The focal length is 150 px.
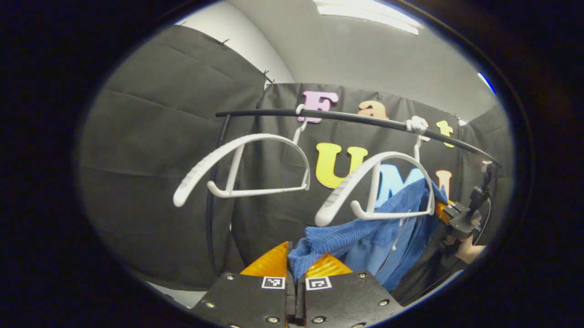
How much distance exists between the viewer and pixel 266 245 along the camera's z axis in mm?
913

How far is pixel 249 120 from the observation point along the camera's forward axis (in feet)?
3.548

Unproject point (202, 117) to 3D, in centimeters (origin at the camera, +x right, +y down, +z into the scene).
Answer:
(-55.4, -34.3, 73.2)

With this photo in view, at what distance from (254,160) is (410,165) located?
1146 mm

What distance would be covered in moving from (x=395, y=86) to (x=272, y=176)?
261.1 cm

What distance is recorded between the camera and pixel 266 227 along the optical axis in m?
0.943

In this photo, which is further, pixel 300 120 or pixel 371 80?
pixel 371 80

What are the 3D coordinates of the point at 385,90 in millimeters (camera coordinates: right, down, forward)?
(1705, -1577, 1896)

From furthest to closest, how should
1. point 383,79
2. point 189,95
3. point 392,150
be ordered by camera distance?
point 383,79 → point 392,150 → point 189,95

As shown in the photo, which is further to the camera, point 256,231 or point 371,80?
point 371,80

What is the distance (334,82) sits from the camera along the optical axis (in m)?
2.255

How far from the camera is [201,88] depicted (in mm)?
657

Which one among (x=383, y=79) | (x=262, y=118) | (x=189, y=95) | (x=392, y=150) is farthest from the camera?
(x=383, y=79)

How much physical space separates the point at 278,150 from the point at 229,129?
0.391 metres

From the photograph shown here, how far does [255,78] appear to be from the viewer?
106.3 cm

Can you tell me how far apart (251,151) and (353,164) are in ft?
2.432

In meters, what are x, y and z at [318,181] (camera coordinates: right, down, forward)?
(0.173, 0.116, 0.937)

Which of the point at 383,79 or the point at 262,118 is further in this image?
the point at 383,79

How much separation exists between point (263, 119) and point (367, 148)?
0.818 meters

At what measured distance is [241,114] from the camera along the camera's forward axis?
0.332 meters

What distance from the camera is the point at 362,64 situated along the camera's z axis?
4.925ft

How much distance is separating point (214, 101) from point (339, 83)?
2.426 metres

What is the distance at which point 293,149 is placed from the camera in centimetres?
101.5
